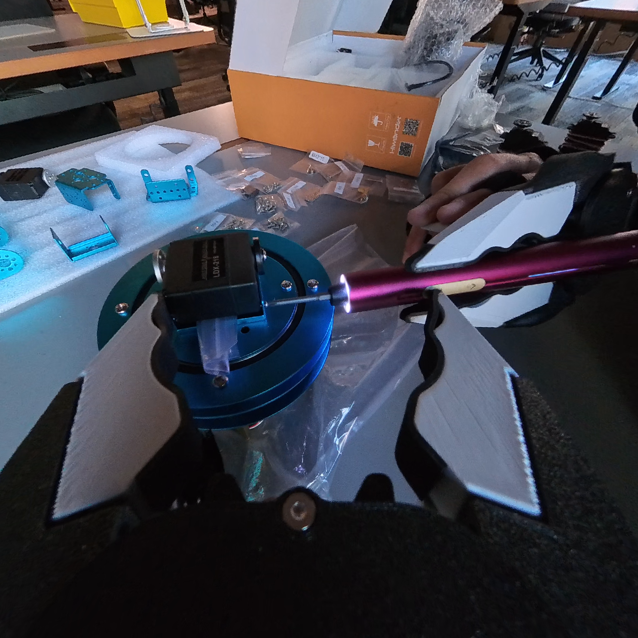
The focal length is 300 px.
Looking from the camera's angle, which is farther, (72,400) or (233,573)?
(72,400)

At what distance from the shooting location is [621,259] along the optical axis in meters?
0.157

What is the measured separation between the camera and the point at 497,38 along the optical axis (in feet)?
13.466

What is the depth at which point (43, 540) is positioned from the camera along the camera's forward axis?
49 mm

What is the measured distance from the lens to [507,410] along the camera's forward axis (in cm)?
7.7

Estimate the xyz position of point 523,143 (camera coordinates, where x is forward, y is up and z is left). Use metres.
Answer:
(0.400, 0.227, -0.261)

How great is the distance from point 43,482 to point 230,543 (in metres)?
0.041

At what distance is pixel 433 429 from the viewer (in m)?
0.072

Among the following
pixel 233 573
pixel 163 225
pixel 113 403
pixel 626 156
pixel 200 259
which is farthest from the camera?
pixel 626 156

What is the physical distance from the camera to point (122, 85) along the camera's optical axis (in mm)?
924

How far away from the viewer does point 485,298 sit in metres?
0.157

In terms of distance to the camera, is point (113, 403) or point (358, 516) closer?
point (358, 516)

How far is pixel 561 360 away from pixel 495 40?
5.838 metres

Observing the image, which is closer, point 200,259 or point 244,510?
point 244,510

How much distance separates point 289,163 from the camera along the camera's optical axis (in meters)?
0.413

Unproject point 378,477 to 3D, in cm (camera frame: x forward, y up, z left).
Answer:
(6.2, -3.2, -1.2)

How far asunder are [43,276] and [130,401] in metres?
0.281

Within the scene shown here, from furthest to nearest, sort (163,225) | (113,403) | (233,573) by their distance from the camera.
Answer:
(163,225) → (113,403) → (233,573)

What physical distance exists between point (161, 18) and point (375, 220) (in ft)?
4.411

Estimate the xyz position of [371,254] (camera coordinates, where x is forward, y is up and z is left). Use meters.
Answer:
(0.295, 0.063, -0.050)

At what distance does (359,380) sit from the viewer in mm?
212

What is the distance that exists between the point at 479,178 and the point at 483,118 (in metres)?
0.429

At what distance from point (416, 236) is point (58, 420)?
0.243 m
